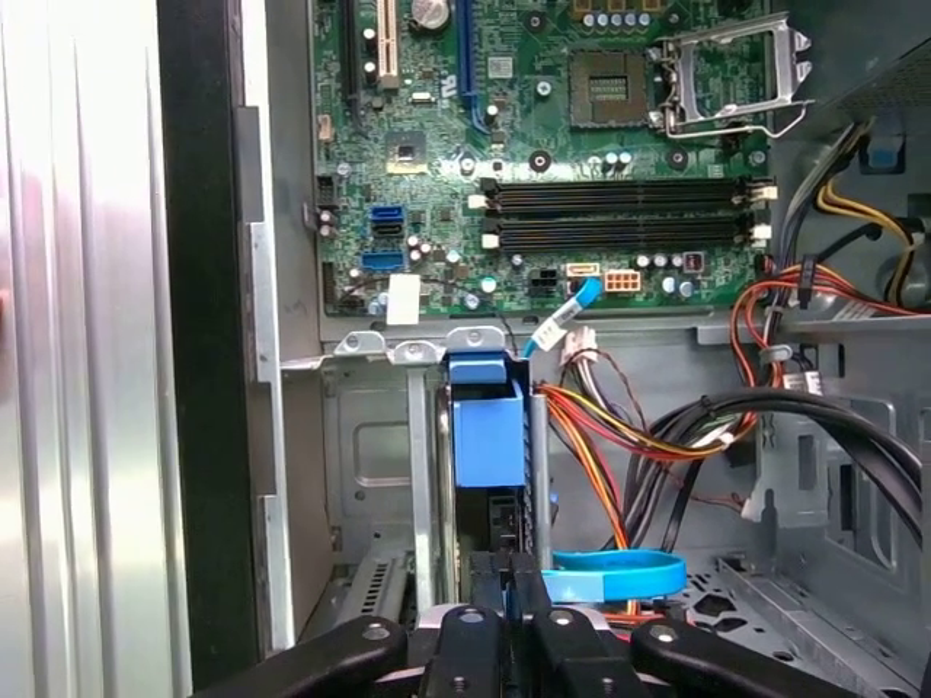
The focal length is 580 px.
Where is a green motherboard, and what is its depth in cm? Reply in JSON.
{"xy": [496, 163], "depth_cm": 31.1}
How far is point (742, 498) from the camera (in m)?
0.34
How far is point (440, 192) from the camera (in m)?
0.31
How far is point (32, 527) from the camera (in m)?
0.33
